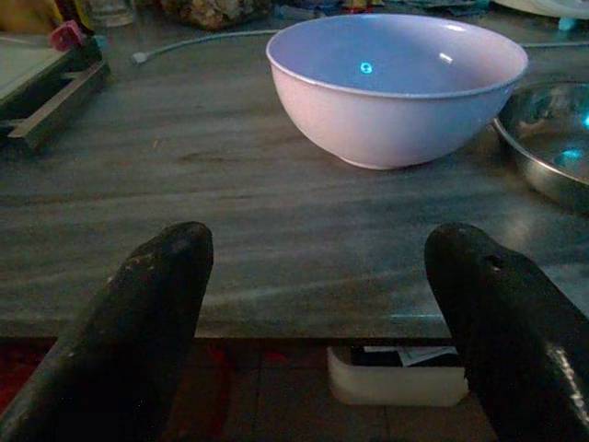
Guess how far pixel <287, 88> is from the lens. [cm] 19.1
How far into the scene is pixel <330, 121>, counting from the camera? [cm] 18.7
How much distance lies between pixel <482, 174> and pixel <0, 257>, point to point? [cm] 25.1
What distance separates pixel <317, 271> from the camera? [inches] 6.6
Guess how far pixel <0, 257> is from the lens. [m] 0.174
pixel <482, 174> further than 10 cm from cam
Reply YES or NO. YES
